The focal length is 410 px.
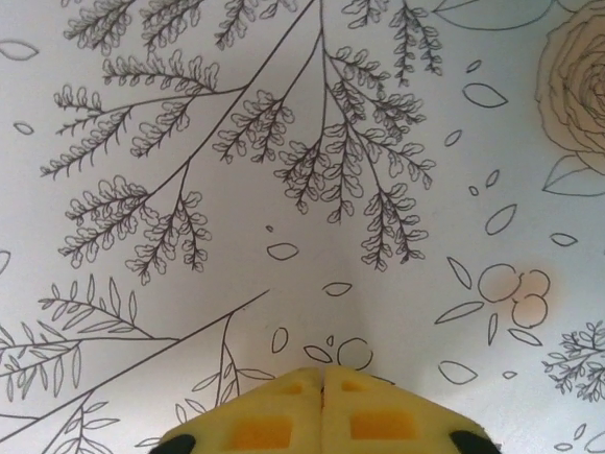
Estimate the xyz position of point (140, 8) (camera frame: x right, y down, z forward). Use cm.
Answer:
(-3.7, -4.9, 9.3)

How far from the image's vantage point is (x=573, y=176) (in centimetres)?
8.9

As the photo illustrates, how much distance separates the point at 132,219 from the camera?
0.096 m

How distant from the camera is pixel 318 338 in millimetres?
94

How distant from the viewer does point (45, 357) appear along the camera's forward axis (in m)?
0.099

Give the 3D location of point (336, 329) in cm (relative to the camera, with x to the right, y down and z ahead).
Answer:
(0.8, 2.4, 9.4)

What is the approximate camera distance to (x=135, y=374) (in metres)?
0.097

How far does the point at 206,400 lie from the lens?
3.81 inches

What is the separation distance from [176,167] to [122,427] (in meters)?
0.064

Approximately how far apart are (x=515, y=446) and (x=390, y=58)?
0.094m

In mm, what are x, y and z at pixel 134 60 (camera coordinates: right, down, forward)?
(-38, -38, 94)

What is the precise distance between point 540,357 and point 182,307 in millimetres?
84

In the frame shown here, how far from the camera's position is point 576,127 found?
0.089 m

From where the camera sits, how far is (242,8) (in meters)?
0.092

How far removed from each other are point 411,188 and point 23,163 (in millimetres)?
90

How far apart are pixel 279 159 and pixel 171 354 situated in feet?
0.172

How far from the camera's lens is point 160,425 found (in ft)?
0.321

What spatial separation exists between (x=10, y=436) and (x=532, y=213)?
0.135m
